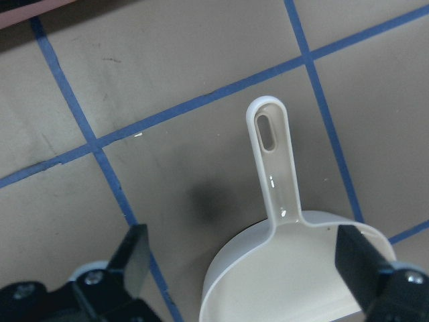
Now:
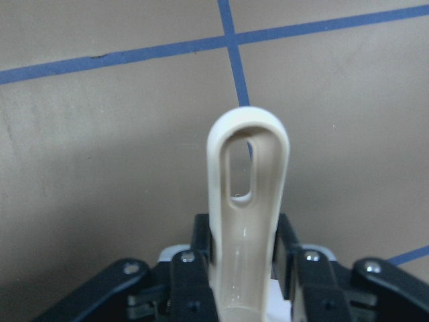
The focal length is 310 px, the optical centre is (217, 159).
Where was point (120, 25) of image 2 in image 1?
[221, 65]
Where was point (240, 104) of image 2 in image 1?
[321, 108]
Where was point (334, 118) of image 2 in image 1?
[397, 104]
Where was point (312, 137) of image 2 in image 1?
[381, 123]
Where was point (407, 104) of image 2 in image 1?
out of view
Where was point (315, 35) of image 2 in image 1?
[375, 37]
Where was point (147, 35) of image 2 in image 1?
[243, 69]
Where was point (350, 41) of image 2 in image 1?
[404, 36]
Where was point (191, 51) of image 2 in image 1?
[277, 74]
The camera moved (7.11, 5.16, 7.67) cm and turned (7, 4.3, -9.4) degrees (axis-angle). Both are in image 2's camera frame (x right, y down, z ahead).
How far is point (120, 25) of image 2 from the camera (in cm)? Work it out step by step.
Same point in image 1: (221, 65)
Lens distortion: small
With the camera's turn undone = (221, 65) rotated by (-7, -4.3, 9.4) degrees = (210, 105)
Disparity in x = 210 − 120 = 90 px
Pixels from centre = 210 − 217 = -7 px
Depth = (focal length × move right − pixels from centre × move ahead) ÷ disparity = (310 × 7.11 − (-7) × 7.67) ÷ 90 = (2204.1 − (-53.69)) ÷ 90 = 2257.79 ÷ 90 = 25.1 cm
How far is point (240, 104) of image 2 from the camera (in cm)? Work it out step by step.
Same point in image 1: (321, 108)
Lens distortion: small
With the camera's turn undone = (321, 108) rotated by (-7, -4.3, 9.4) degrees = (299, 162)
Disparity in x = 299 − 240 = 59 px
Pixels from centre = 299 − 217 = 82 px
Depth = (focal length × move right − pixels from centre × move ahead) ÷ disparity = (310 × 7.11 − 82 × 7.67) ÷ 59 = (2204.1 − 628.94) ÷ 59 = 1575.16 ÷ 59 = 26.7 cm
